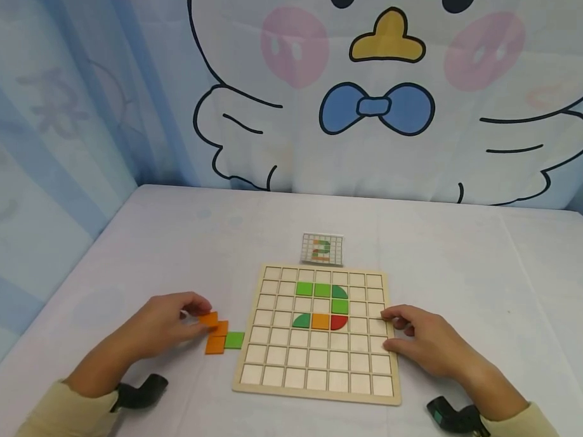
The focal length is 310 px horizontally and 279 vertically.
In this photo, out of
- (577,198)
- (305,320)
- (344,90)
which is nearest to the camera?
(305,320)

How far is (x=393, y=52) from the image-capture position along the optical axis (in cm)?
48.7

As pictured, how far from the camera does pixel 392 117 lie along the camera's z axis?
0.569m

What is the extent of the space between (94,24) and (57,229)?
1.203 feet

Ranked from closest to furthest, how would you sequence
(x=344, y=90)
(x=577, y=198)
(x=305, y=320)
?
(x=305, y=320) < (x=344, y=90) < (x=577, y=198)

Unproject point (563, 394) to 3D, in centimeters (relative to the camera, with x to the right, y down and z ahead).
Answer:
(36.6, 26.1, 39.0)

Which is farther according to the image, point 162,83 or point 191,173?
point 191,173

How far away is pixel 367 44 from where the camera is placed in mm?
485

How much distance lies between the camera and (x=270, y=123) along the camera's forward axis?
0.615 m

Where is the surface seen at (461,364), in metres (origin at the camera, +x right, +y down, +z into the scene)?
(0.200, 0.190, 0.349)

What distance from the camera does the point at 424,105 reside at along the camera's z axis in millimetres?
531

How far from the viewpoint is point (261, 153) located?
66.7 cm

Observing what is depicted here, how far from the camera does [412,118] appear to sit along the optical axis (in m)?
0.555

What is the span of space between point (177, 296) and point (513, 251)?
598 millimetres

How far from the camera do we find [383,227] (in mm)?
625

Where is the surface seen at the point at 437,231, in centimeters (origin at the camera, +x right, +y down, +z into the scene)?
(30.0, 3.0, 61.5)

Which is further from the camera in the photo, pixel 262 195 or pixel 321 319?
pixel 262 195

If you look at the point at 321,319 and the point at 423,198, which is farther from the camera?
the point at 423,198

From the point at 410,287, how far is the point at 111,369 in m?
0.439

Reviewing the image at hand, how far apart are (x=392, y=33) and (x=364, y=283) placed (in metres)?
0.450

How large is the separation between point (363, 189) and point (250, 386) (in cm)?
48.2

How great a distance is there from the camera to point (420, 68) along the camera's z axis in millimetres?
497

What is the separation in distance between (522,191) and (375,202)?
1.008 ft
